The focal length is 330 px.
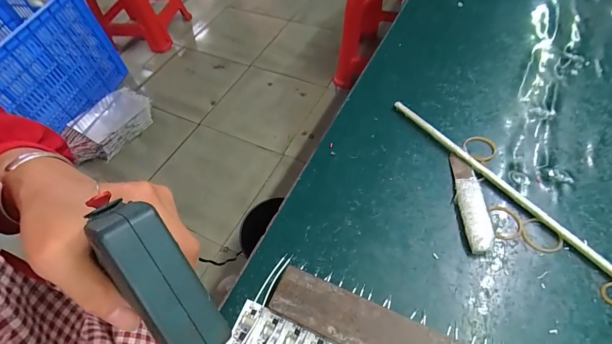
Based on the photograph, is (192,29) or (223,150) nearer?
(223,150)

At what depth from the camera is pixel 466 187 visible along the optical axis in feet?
0.940

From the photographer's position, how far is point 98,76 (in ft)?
4.465

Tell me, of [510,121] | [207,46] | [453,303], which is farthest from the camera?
[207,46]

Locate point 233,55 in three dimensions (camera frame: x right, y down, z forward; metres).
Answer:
(-0.325, -0.520, 1.453)

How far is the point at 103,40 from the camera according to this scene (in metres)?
1.353

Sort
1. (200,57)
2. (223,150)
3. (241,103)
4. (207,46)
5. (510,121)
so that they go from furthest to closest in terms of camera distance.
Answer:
(207,46) > (200,57) > (241,103) > (223,150) > (510,121)

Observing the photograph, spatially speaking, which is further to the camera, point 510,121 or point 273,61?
point 273,61

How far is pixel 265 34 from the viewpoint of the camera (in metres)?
1.427

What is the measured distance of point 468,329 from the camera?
0.230 m

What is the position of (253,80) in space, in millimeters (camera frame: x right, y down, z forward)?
(-227, -400, 1416)

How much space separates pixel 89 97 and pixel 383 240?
1466mm

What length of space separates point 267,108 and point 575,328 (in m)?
1.225

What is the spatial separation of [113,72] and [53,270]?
4.959 ft

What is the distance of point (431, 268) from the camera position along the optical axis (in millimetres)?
256

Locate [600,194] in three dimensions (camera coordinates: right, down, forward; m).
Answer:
(0.252, 0.019, 0.279)

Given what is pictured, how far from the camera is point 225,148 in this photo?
3.972 ft

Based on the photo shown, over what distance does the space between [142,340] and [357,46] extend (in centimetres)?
129.4

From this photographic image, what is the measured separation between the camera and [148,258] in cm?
14.7

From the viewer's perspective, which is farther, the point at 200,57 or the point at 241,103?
the point at 200,57

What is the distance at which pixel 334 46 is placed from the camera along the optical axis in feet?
4.272

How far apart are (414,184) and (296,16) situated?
133.2 centimetres

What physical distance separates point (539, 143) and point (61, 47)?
5.007 feet
